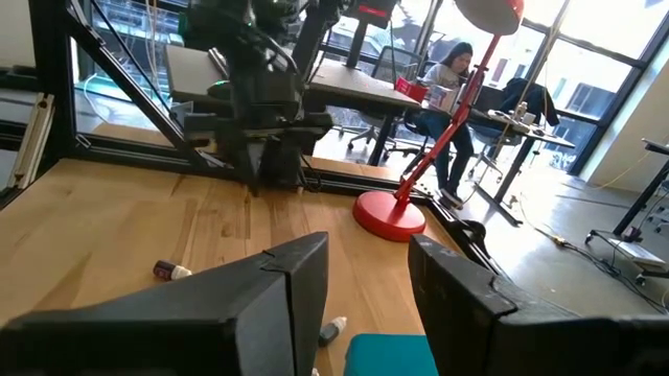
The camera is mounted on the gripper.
Which has more distance from the camera: pixel 479,66 or pixel 517,241? Tell me briefly. Pixel 517,241 is more distant.
Quick one: depth of pixel 217,101? (Unit: m) Tell me briefly. About 0.878 m from the camera.
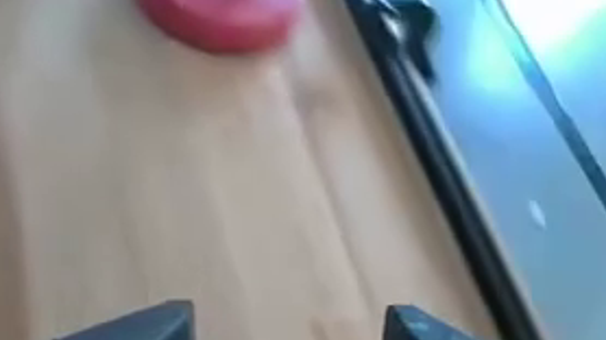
Which has more distance from the camera: pixel 310,293 or pixel 567,323? Tell me briefly. Pixel 567,323 is more distant.
Quick one: depth of pixel 426,181? (Unit: m) Tell me briefly. About 0.589 m from the camera.
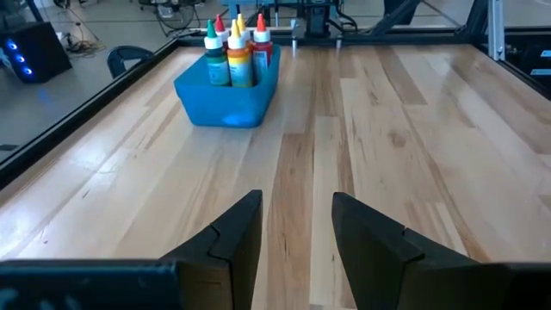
Which has more distance from the camera: pixel 443,172 or pixel 134,52? Tell me briefly. Pixel 134,52 is more distant.
Quick one: depth of pixel 511,214? (Unit: m) Tell me briefly. About 0.249 m from the camera.
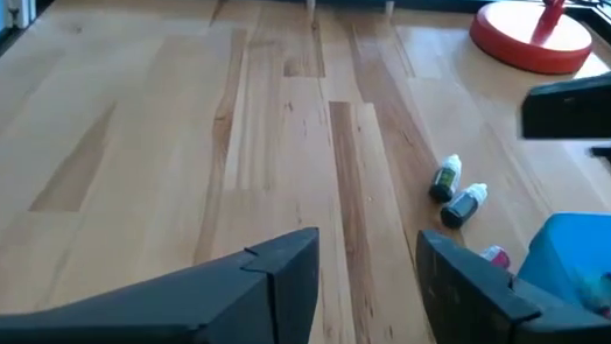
Which has more distance from the camera: pixel 414,32 or pixel 569,329? Tell me briefly. Pixel 414,32 is more distant.
Quick one: depth of pixel 145,83? (Unit: m) Tell me briefly. About 0.373 m from the camera.
